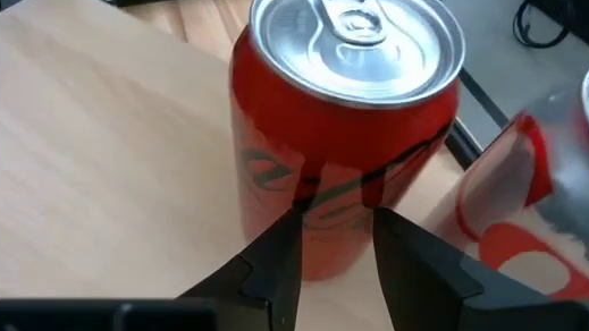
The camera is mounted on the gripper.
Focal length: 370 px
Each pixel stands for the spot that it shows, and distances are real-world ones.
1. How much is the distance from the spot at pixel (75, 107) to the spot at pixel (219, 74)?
About 0.089m
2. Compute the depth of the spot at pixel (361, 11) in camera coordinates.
About 0.095m
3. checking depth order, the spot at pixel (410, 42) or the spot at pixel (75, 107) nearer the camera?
The spot at pixel (410, 42)
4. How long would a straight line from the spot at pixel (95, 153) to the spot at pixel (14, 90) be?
About 0.072m
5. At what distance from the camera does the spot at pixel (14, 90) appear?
About 0.227m
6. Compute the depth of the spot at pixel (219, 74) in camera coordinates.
About 0.250m
